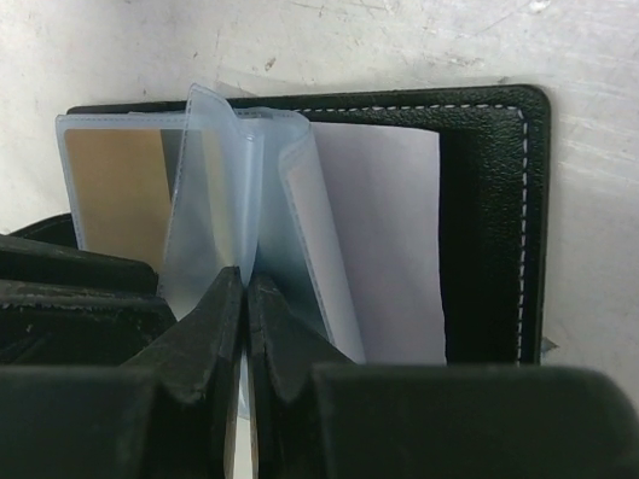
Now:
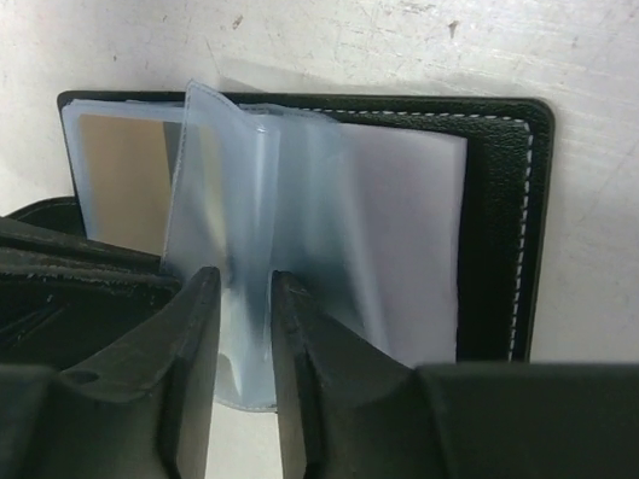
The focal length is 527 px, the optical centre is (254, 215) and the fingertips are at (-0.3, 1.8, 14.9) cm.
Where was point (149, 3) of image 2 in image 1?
[180, 38]
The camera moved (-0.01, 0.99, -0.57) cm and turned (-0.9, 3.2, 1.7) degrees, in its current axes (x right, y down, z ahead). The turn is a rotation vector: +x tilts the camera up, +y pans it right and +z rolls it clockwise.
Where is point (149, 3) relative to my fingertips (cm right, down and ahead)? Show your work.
Match in image 1: (180, 38)
Lens distortion: small
Corrected for the turn = (180, 38) rotated by (0.9, -3.2, -1.7) degrees = (144, 30)
Disparity in y = 30 - 3 = 27 px
Pixels from centre = 30 - 215 = -185 px
Depth = (focal length * move down - pixels from centre * move ahead) / disparity = (527 * 0.99 - (-185) * (-0.57)) / 27 = (521.73 - 105.45) / 27 = 416.28 / 27 = 15.4 cm
Right of the camera = (x - centre x) * depth / focal length = (149 - 254) * 15.4 / 527 = -3.1 cm
Down from the camera = (y - centre y) * depth / focal length = (3 - 215) * 15.4 / 527 = -6.2 cm
From the fingertips = (right, down, depth) - fingertips = (-3.1, -6.2, 15.4) - (-0.3, 1.8, 14.9) = (-2.8, -8.0, 0.5) cm
Between the fingers? no
